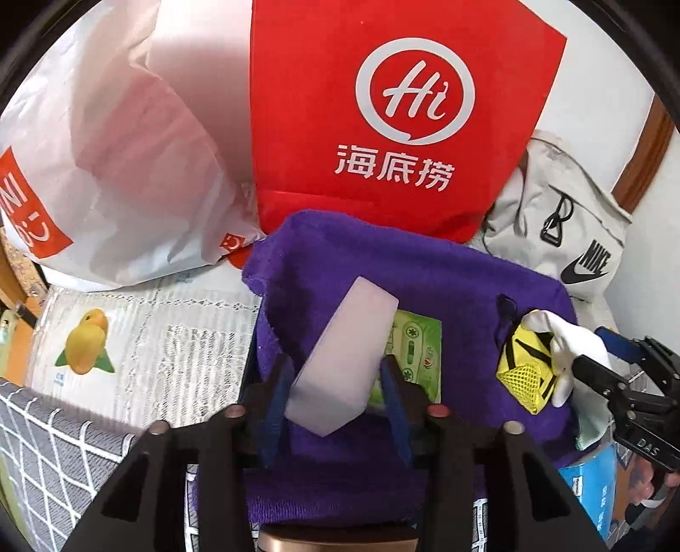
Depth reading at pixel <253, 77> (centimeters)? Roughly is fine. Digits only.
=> 12
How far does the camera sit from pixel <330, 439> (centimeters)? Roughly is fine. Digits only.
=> 15
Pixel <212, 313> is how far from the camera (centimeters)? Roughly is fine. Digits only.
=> 19
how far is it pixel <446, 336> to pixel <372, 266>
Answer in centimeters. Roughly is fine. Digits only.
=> 9
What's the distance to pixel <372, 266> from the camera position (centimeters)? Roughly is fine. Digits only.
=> 23
